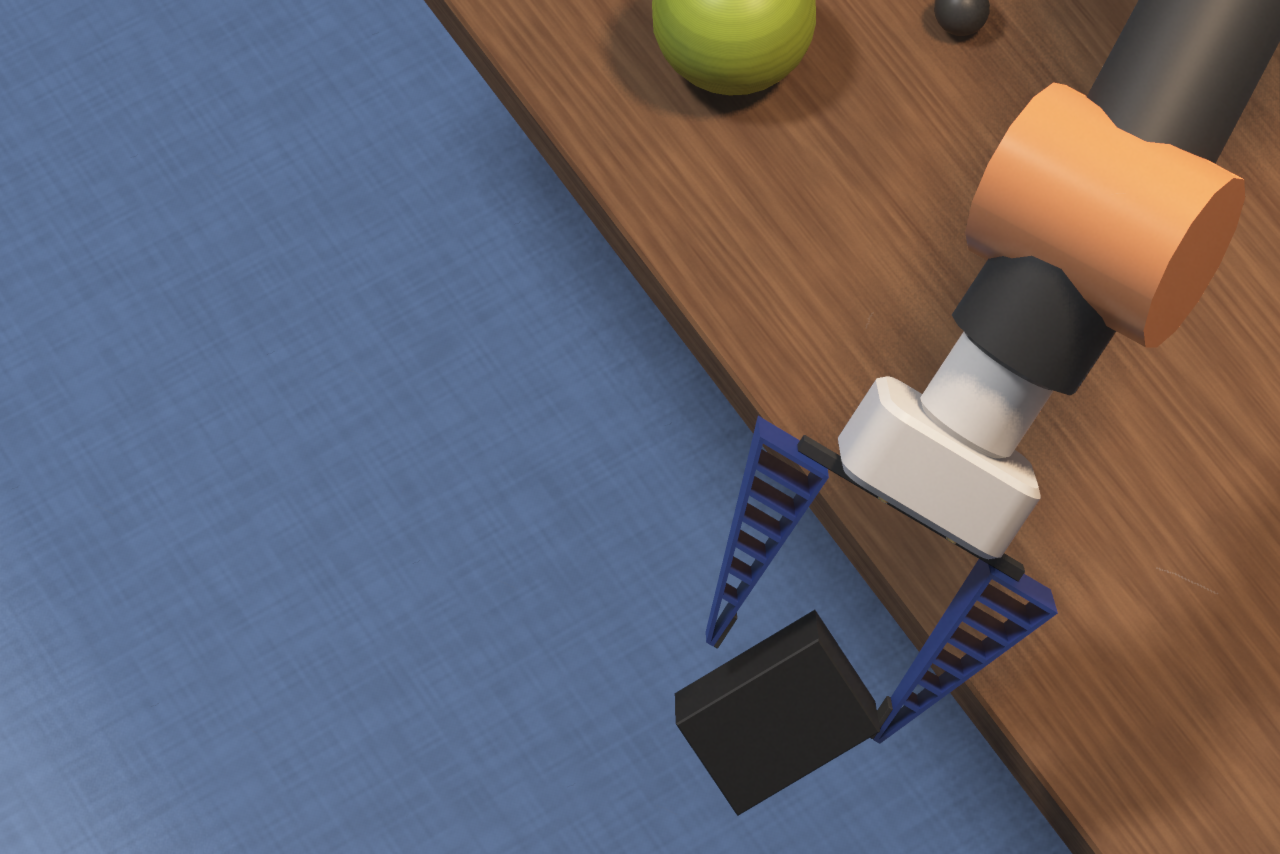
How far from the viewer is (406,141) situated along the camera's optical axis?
9.543 feet

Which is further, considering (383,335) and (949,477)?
(383,335)

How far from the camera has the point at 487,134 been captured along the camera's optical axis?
2.910 meters

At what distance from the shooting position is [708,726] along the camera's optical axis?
1822mm

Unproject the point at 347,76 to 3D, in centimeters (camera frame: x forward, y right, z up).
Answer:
(293.9, -20.1, 24.0)

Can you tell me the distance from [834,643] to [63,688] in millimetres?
961

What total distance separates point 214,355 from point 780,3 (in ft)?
2.787

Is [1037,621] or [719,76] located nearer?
[1037,621]

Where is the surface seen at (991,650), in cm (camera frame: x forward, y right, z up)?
(182.7, 15.0, -9.5)

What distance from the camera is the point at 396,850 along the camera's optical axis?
262.6 cm

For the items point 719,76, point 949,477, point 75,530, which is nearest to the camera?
point 949,477

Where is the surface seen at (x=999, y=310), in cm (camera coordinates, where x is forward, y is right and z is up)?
(176.8, 14.8, 4.8)

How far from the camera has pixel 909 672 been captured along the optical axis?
1842mm

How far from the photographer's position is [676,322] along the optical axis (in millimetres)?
2067

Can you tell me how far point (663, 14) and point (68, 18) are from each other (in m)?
0.989

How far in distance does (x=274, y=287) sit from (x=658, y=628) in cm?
36.7

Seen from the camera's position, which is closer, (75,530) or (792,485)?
(792,485)

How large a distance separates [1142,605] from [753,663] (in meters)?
0.220

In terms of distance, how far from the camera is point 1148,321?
1.749 m

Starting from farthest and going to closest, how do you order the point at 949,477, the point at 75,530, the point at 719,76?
the point at 75,530 > the point at 719,76 > the point at 949,477

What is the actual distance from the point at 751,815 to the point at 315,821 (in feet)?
0.880

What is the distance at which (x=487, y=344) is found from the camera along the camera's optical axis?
2.820 meters

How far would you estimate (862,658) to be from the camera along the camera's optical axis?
268.6 centimetres
